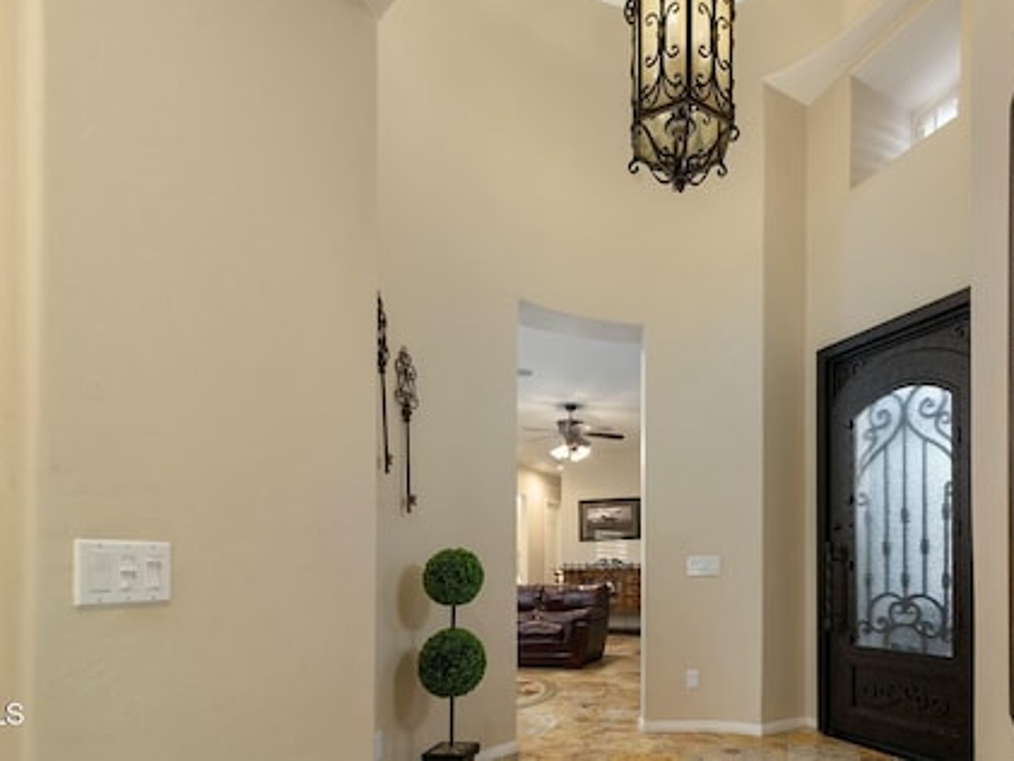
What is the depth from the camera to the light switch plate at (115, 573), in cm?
186.6
